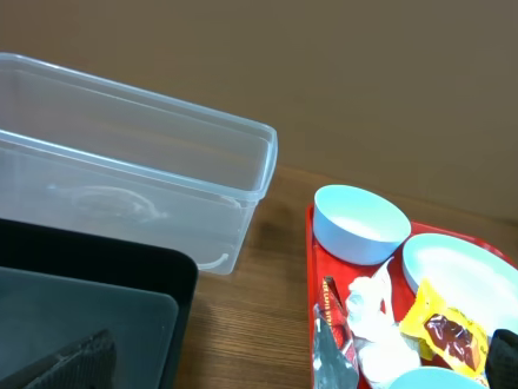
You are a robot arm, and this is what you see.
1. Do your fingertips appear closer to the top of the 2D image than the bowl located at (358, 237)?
No.
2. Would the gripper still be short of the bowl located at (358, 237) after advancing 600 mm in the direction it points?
No.
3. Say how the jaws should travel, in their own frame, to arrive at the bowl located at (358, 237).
You'd move 5.6 cm to the right, 12.8 cm down and 28.2 cm forward.
